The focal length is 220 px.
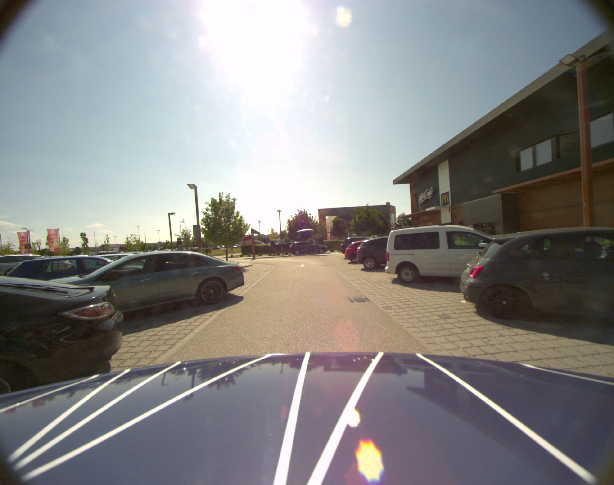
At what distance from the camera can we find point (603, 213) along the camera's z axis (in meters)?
10.5

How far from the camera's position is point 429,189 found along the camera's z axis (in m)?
25.0

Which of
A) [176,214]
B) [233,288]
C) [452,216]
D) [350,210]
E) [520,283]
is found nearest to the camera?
[520,283]

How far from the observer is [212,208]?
14.9m

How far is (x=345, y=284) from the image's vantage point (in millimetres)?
8256

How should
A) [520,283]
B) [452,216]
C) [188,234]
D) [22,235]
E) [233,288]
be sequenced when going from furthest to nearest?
[22,235] > [188,234] > [452,216] > [233,288] > [520,283]

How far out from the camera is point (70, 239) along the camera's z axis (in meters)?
35.7

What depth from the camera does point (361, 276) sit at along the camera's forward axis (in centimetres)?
978

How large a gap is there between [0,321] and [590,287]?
272 inches

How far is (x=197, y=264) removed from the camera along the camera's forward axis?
5.53 metres

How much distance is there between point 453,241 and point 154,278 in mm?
8863

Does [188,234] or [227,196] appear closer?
[227,196]

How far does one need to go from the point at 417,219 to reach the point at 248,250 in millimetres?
24393

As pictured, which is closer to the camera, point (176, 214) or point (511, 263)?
point (511, 263)

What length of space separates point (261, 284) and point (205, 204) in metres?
9.41

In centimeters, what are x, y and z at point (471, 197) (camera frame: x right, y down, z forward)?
(1425, -418, 1888)

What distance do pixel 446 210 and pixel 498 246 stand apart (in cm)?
2136

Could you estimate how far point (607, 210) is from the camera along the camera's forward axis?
1039 centimetres

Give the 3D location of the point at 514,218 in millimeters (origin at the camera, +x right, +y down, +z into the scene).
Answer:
(14043, -1779, 14670)

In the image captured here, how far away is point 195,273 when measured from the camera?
554 cm

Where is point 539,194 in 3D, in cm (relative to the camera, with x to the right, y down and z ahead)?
(1433, -311, 1336)

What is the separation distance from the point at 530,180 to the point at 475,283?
1573 centimetres

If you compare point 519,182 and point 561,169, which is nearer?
point 561,169
